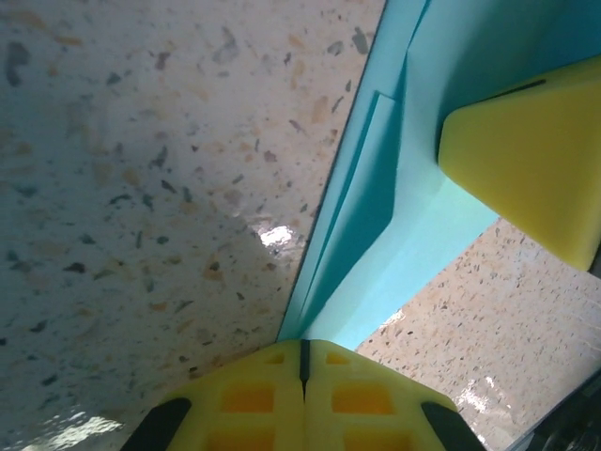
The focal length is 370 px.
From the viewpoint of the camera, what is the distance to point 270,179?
0.070 m

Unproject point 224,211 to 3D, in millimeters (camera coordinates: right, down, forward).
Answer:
(-14, -2, 67)

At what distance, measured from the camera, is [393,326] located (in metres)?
0.116

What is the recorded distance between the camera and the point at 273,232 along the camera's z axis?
0.075 m

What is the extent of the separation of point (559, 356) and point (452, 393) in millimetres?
141

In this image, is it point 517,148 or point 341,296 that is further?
point 341,296

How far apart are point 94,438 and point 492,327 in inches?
6.16

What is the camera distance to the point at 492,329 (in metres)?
0.163

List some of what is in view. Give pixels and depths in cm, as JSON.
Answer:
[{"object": "sheet", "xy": [413, 244], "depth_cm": 10.4}]

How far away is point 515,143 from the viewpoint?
0.239ft

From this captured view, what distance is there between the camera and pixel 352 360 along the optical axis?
77 mm

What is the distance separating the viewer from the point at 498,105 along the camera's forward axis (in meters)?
0.075

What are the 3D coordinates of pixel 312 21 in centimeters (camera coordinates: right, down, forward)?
(0.2, -3.5, 6.2)

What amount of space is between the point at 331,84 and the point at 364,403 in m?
0.061

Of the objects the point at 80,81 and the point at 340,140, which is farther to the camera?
the point at 340,140

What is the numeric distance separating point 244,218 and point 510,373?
0.205 meters

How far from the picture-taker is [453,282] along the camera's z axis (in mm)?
126

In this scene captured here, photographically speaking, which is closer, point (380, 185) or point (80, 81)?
point (80, 81)
